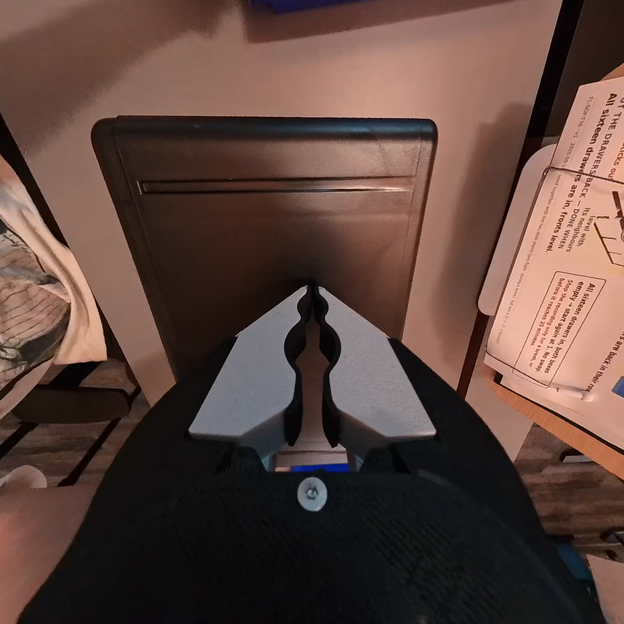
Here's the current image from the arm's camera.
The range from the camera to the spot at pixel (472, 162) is 31.3 cm.
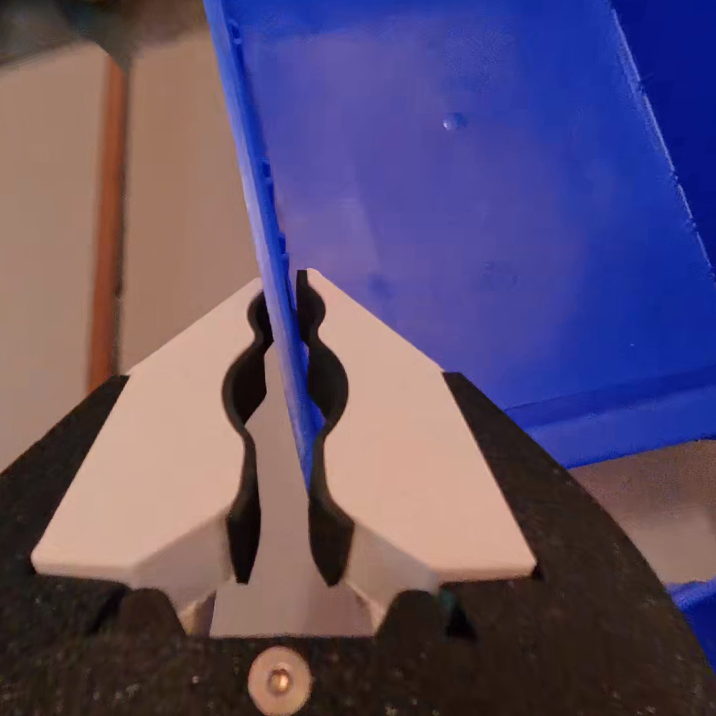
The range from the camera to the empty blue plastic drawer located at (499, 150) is 23.8 cm.
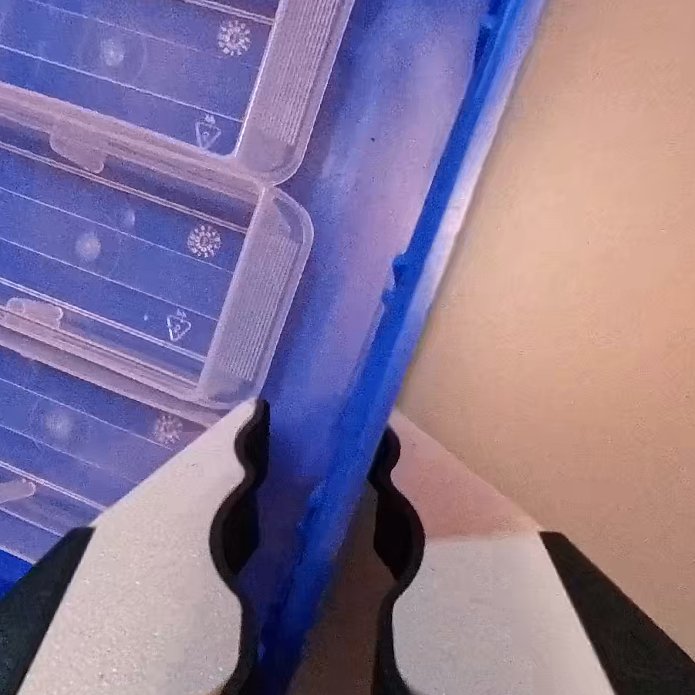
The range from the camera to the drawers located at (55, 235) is 20.3 cm.
